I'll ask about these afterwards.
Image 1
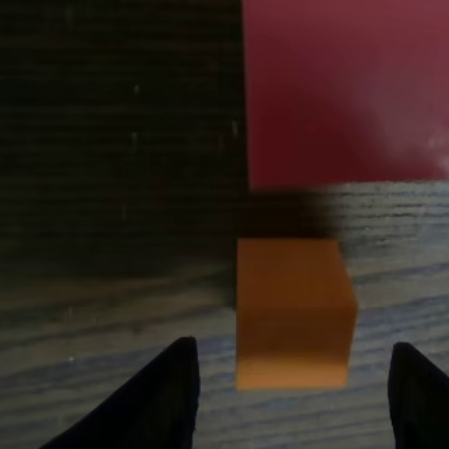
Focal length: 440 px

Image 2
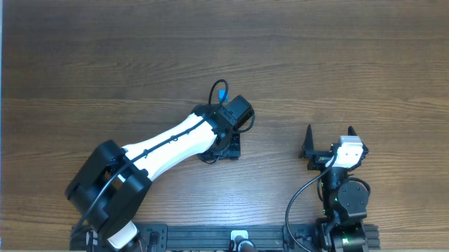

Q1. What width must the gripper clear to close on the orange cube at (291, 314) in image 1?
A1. My estimate is 0.024 m.

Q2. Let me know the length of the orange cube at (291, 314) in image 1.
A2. I'd put the orange cube at (291, 314) in image 1 at 0.035 m.

